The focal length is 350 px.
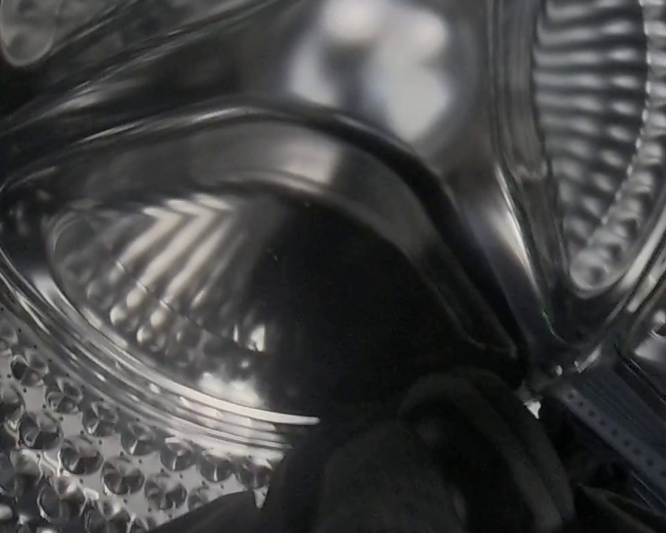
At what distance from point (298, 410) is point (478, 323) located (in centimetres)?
14.1

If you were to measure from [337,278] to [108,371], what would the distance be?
0.160 metres

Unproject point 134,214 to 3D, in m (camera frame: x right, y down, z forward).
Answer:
(-0.111, -0.031, 0.191)

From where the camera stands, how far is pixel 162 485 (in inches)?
7.23

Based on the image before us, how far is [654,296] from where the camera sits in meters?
0.192

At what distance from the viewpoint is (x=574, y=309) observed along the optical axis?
0.215m

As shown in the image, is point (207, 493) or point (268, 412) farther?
point (268, 412)

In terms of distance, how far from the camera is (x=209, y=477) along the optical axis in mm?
206

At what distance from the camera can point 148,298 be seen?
0.698 ft

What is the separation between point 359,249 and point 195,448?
175 millimetres

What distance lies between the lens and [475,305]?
8.01 inches

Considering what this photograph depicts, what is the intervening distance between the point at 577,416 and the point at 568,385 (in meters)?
0.034

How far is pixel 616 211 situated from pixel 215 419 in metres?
0.326

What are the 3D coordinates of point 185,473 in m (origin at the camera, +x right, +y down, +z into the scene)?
(-0.101, 0.128, 0.200)

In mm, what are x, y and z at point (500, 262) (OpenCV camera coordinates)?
(96, -4, 188)

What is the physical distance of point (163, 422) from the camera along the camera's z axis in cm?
22.0

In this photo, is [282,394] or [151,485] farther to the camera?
[282,394]

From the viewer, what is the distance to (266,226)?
193 mm

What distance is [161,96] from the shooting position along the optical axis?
15.5 centimetres

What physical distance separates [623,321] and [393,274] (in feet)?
0.627
